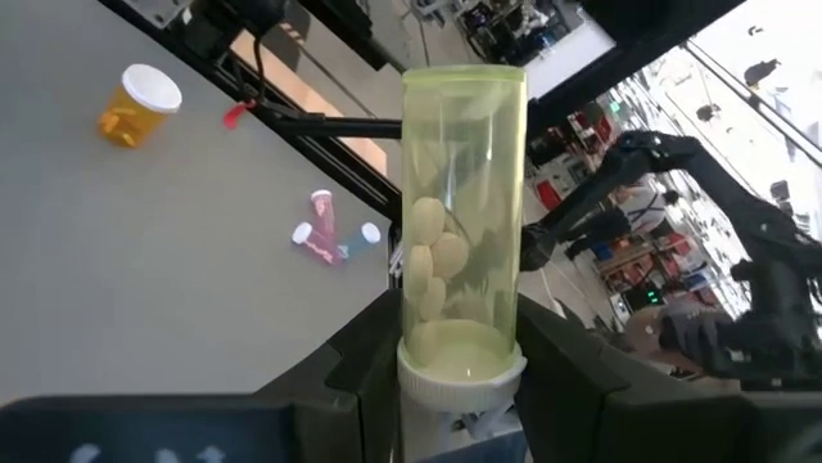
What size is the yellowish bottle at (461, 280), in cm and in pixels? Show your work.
Physical size ≈ 6.4 cm
Edges: (461, 413), (463, 66)
Size in pixels = √((463 − 461)² + (413 − 66)²) = 347 px
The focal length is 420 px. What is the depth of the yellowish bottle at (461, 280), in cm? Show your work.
Depth = focal length × physical size / size in pixels = 420 × 6.4 / 347 = 7.7 cm
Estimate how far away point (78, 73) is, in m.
0.371
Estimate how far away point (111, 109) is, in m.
0.357
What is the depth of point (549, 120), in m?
0.558
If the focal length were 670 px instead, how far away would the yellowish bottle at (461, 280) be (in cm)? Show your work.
Depth = focal length × physical size / size in pixels = 670 × 6.4 / 347 = 12.4 cm
